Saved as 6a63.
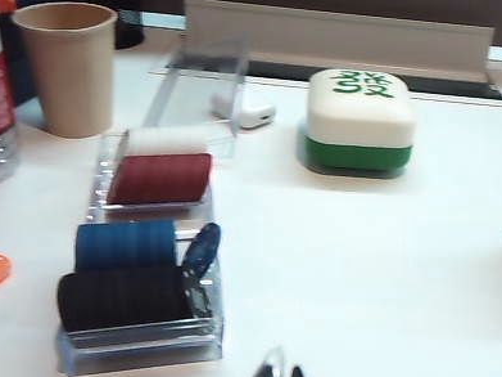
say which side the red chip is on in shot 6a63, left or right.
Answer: left
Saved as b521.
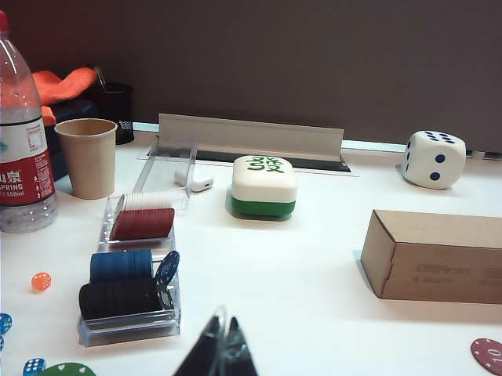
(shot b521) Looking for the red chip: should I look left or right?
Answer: right
